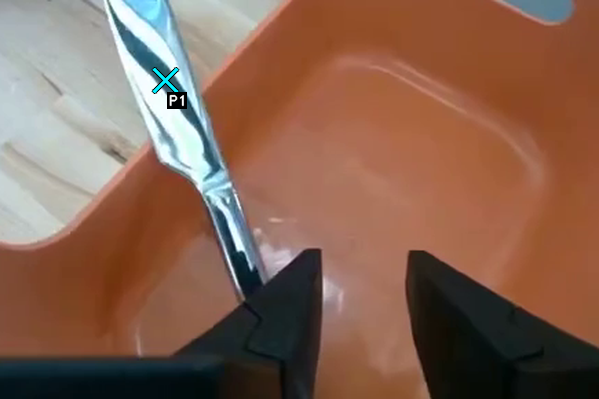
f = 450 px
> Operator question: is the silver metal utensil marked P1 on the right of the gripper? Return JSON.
{"answer": false}
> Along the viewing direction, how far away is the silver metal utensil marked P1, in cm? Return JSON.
{"answer_cm": 12.4}
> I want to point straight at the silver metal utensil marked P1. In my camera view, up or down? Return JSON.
{"answer": "up"}
